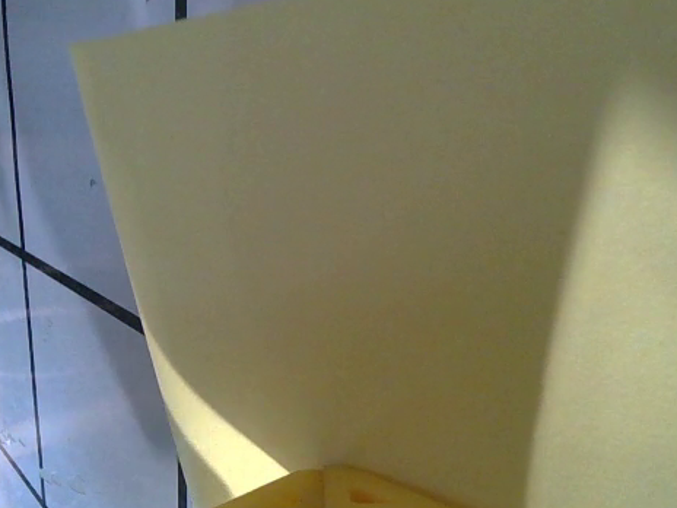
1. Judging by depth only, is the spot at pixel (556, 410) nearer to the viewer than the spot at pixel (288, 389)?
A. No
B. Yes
B.
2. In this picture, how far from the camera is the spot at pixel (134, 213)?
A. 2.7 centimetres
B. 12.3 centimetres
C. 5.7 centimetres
B.
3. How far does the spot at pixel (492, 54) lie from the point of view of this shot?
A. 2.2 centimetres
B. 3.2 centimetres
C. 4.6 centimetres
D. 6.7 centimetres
D.
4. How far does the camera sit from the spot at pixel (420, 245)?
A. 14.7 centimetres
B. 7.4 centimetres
B.
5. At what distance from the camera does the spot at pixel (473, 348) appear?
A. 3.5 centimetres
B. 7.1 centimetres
B.
